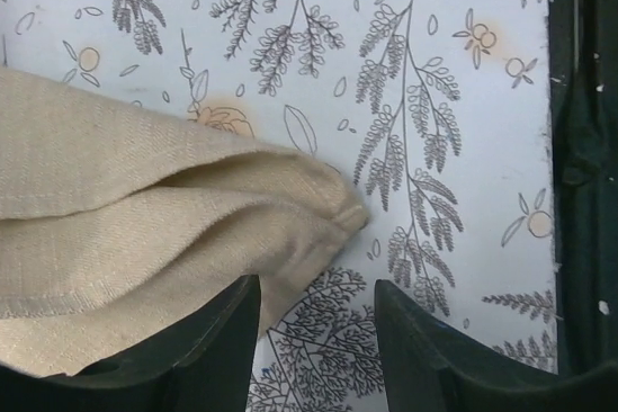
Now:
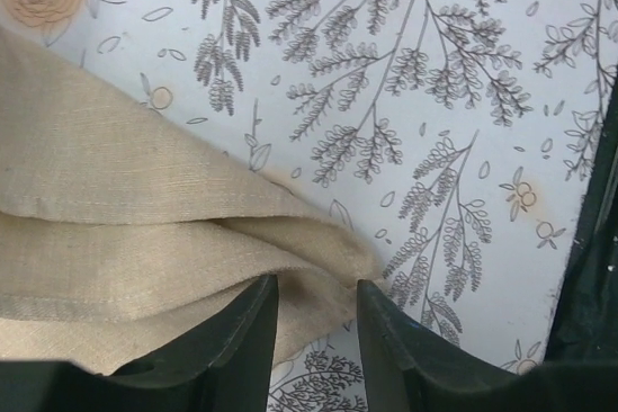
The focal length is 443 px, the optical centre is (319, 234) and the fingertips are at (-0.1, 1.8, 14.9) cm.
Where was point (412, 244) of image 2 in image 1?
[378, 126]
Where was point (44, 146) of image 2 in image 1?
out of view
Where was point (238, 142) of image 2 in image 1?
[174, 78]
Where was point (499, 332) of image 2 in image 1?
[496, 191]
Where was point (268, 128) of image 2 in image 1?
[201, 55]
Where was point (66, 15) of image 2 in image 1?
out of view
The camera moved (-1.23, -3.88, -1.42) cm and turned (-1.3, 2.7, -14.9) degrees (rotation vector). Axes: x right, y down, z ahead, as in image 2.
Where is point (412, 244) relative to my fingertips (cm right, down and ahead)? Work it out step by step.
In image 1: (378, 126)
Lens distortion: small
Corrected for the turn = (378, 126) rotated by (1.3, -2.7, 14.9) degrees = (384, 132)
Shift in y = 132 - 244 = -112 px
Pixels from centre = 132 - 234 = -102 px
Depth = (focal length * move down - pixels from centre * move ahead) / shift = (443 * (-3.88) - (-102) * (-1.42)) / (-112) = (-1718.84 - 144.84) / (-112) = -1863.68 / (-112) = 16.6 cm
Right of the camera = (x - centre x) * depth / focal length = (412 - 319) * 16.6 / 443 = 3.5 cm
Down from the camera = (y - centre y) * depth / focal length = (244 - 234) * 16.6 / 443 = 0.4 cm
From the fingertips = (right, down, depth) - fingertips = (3.5, 0.4, 16.6) - (-0.1, 1.8, 14.9) = (3.6, -1.4, 1.7) cm
If I closed now, would that point be between the fingertips? no
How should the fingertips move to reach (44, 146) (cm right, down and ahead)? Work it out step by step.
In image 1: out of view, so can't triangulate
Estimated depth ≈ 17.1 cm
Right of the camera ≈ -10.8 cm
Down from the camera ≈ -3.4 cm
From the fingertips = (right, down, depth) - fingertips = (-10.8, -3.4, 17.1) - (-0.1, 1.8, 14.9) = (-10.7, -5.2, 2.2) cm
If I closed now, would that point be between the fingertips? no
